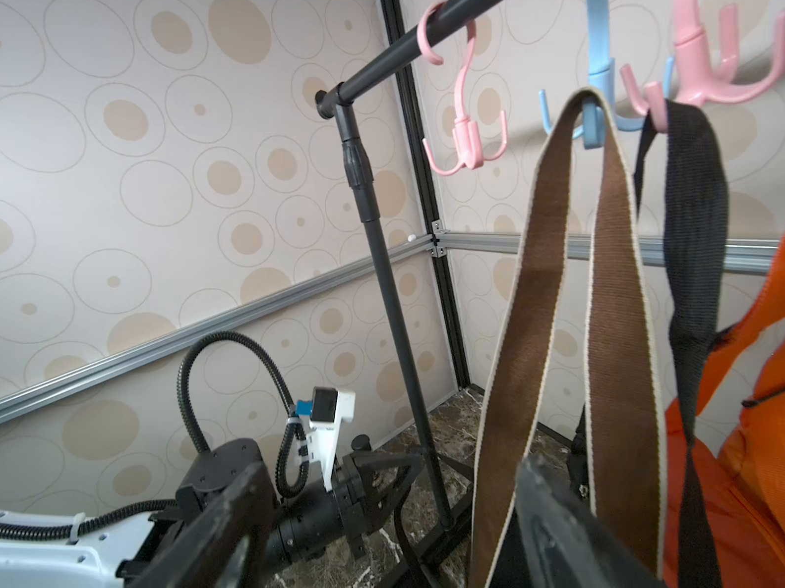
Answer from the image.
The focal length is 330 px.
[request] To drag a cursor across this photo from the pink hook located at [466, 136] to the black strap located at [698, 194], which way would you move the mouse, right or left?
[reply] right
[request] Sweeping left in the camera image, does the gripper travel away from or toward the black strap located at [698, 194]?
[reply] away from
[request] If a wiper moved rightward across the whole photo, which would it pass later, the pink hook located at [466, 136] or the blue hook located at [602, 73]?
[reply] the blue hook
